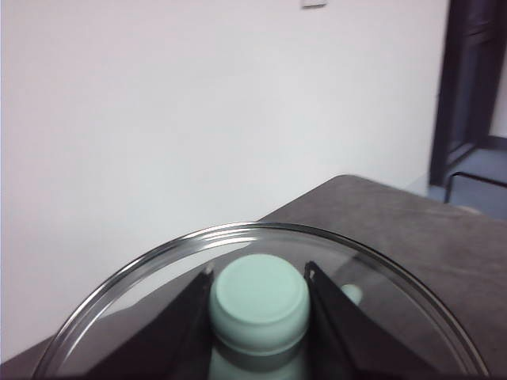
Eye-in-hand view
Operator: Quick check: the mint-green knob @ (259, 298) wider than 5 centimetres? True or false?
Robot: false
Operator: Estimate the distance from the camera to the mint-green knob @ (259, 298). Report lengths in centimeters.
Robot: It's about 10.0 centimetres away.
